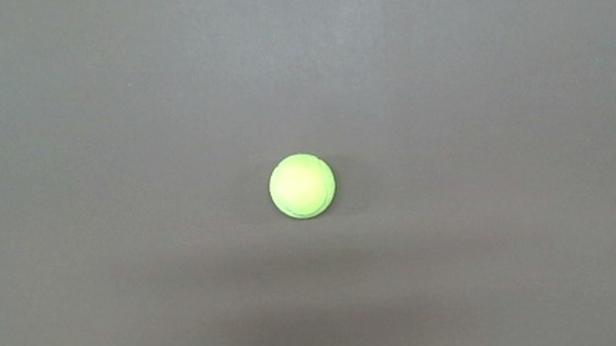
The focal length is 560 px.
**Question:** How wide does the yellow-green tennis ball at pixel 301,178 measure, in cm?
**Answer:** 6.4 centimetres

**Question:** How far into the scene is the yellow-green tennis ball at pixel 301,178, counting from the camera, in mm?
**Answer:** 541 millimetres

